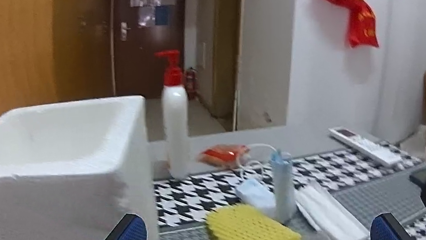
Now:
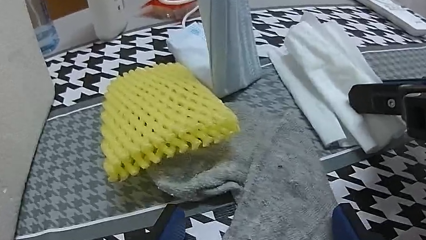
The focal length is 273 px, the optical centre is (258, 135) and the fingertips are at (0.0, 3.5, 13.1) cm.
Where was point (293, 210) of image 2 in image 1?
out of view
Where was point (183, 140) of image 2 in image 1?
out of view
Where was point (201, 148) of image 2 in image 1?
out of view
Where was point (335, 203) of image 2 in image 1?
out of view
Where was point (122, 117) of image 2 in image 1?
[236, 235]
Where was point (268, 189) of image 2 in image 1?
out of view
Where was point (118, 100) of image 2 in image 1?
[226, 226]
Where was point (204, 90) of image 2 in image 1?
[274, 222]
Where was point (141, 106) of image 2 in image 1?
[244, 230]
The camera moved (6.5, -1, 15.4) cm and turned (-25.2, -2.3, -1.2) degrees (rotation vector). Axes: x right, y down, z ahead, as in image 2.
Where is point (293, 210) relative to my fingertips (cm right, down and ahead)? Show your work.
In image 1: out of view, so can't triangulate
Depth by eye ≈ 12.5 cm
Right of the camera = (x − centre x) × depth / focal length = (293 − 258) × 12.5 / 273 = 1.6 cm
Down from the camera = (y − centre y) × depth / focal length = (210 − 135) × 12.5 / 273 = 3.4 cm
Offset = (right, down, depth) − fingertips = (1.6, 3.4, 12.5) − (0.0, 3.5, 13.1) = (1.6, -0.1, -0.6) cm
Between the fingers? yes
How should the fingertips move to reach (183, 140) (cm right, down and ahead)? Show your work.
In image 1: out of view, so can't triangulate
Depth by eye ≈ 12.4 cm
Right of the camera = (x − centre x) × depth / focal length = (183 − 258) × 12.4 / 273 = -3.4 cm
Down from the camera = (y − centre y) × depth / focal length = (140 − 135) × 12.4 / 273 = 0.2 cm
Offset = (right, down, depth) − fingertips = (-3.4, 0.2, 12.4) − (0.0, 3.5, 13.1) = (-3.4, -3.3, -0.7) cm
Between the fingers? no
